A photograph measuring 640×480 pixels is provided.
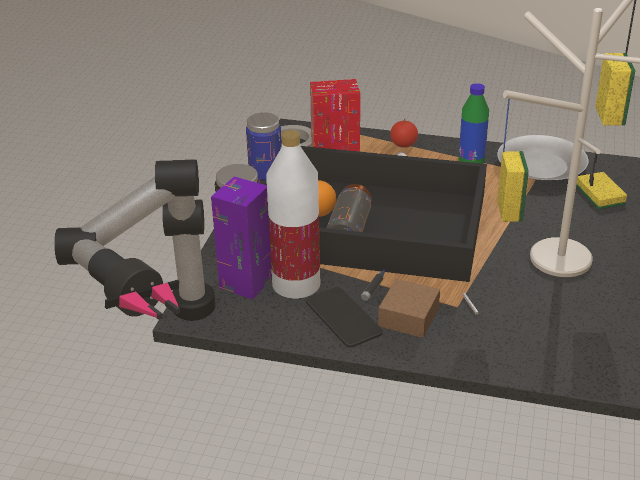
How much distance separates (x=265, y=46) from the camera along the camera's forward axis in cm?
454.7

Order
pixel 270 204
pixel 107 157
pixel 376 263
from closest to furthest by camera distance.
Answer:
pixel 270 204, pixel 376 263, pixel 107 157

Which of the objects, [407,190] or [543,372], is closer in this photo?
[543,372]

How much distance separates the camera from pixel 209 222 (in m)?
3.384

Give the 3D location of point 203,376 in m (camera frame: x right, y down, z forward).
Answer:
(-0.322, 0.377, 2.763)

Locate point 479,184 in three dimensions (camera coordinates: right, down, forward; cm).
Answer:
(31.2, -10.9, 195.8)

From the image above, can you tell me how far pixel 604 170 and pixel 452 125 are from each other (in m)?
1.800

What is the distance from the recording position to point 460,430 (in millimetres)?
2580

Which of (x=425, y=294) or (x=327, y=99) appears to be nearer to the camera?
(x=425, y=294)

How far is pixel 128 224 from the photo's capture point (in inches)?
62.02

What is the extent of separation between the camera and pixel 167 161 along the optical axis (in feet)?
5.184

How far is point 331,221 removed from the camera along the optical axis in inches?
74.19

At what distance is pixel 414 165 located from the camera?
6.711 feet

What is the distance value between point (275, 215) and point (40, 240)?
1.818 meters

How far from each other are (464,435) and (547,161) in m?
0.792

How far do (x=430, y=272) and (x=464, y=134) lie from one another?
42.2 centimetres

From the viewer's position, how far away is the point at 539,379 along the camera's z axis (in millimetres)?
1614

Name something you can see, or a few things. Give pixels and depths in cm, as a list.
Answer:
- bottle (474,126): 210.4 cm
